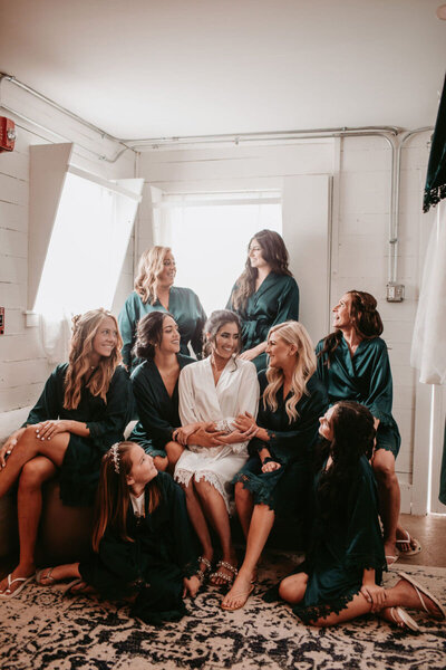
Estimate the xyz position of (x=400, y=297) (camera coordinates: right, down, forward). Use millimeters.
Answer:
(1219, -256, 3957)

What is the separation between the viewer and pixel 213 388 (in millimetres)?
2945

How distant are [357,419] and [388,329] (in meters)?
1.77

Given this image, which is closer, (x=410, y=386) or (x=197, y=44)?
(x=197, y=44)

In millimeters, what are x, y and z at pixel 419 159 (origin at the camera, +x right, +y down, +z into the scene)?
(1346, -1201, 3949)

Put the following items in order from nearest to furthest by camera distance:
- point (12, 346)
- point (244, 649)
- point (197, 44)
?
point (244, 649) → point (197, 44) → point (12, 346)

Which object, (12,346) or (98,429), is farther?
(12,346)

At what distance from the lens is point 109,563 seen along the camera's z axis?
92.9 inches

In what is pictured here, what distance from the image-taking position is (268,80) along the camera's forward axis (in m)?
3.12

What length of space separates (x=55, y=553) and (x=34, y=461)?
0.44m

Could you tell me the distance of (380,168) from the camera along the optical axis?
4.02 metres

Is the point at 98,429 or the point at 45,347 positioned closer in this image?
the point at 98,429

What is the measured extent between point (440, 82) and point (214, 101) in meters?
1.27

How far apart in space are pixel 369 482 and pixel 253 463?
0.65 meters

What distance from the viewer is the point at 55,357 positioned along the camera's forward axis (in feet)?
11.5

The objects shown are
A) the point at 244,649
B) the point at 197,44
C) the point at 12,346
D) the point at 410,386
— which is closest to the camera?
the point at 244,649

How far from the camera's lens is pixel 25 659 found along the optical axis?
1.97 metres

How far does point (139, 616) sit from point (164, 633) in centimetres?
15

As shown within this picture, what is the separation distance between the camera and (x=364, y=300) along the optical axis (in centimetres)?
315

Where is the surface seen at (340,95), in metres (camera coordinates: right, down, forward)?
(0.68, -1.39, 3.35)

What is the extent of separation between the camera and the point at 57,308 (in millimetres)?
3562

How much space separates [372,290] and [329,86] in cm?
144

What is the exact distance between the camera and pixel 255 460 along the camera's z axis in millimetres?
2861
